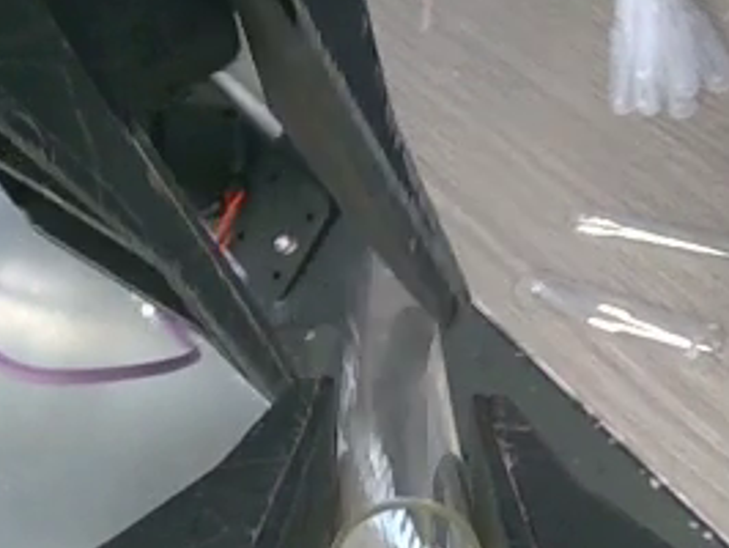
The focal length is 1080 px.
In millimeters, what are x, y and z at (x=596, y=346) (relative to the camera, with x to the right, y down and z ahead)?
(104, 32, 475)

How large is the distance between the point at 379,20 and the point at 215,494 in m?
0.51

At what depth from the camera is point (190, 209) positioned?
0.19 m

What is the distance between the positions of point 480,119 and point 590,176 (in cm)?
7.2

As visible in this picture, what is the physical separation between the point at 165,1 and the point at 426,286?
2.75 inches

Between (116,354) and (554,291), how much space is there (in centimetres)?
33.8

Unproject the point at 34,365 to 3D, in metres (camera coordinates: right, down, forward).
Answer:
(-0.236, 0.066, 0.780)

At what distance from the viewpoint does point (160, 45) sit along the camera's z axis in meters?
0.19

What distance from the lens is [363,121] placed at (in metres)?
0.19

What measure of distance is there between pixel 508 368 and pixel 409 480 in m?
0.38

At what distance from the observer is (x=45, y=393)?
2.528 ft

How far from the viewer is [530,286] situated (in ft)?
1.65

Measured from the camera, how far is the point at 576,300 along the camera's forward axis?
0.48 m

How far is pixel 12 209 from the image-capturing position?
81.8 cm

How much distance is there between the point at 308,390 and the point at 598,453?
35.7cm

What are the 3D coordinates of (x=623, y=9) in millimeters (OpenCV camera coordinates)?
(110, -112, 450)

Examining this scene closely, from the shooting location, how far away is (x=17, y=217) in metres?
0.81

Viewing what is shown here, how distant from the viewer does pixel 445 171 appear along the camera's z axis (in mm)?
544
